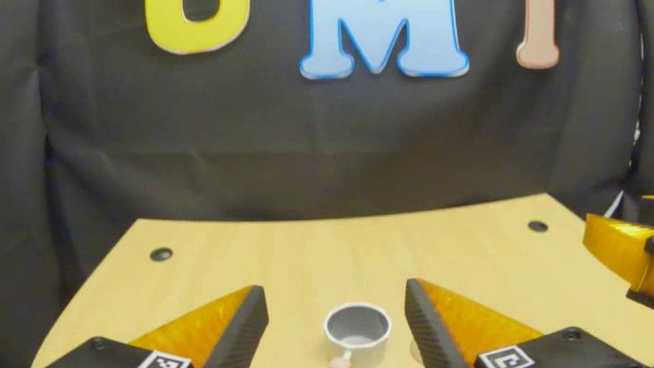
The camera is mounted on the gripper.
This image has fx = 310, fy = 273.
**What's the camera depth reading for the wooden table @ (314, 255)?**
0.624 m

**From this vantage point, how far off is the point at (118, 210)?**
0.876 m

**please estimate depth for the small grey cup @ (357, 334)**
0.388 m

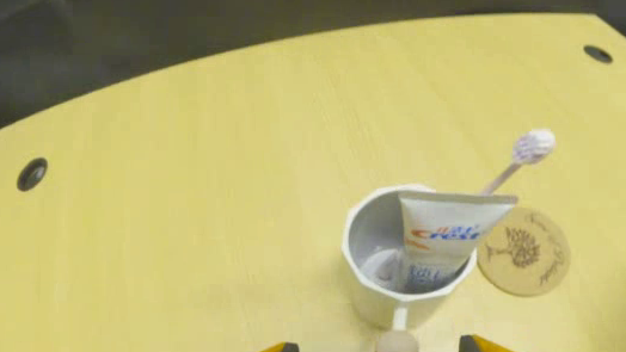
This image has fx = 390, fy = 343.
**What's the camera depth reading for the wooden desktop @ (188, 227)?**
0.396 m

**From this vantage point, how far off is the round cork coaster @ (525, 252)?**
0.331 m

**please estimate depth for the point at (165, 22)**
0.558 m

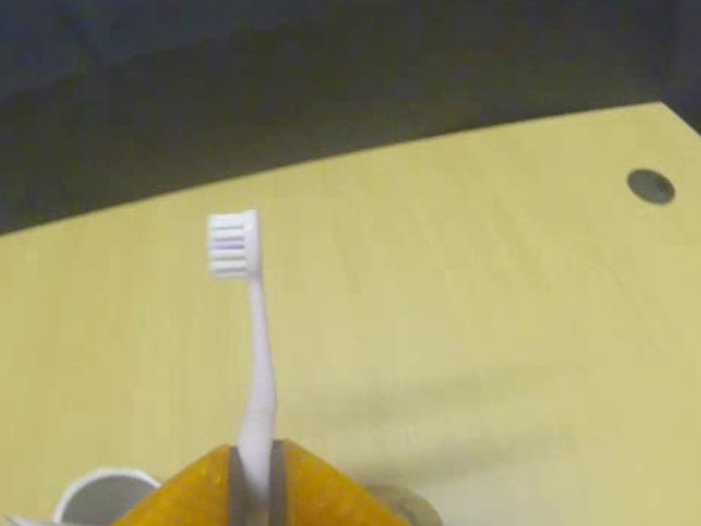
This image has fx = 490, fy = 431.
**What's the camera depth reading for the table @ (566, 367)?**
0.327 m

**From this vantage point, how far off is the point at (204, 486)?**
0.110 m

**please estimate depth for the point at (181, 260)**
0.457 m

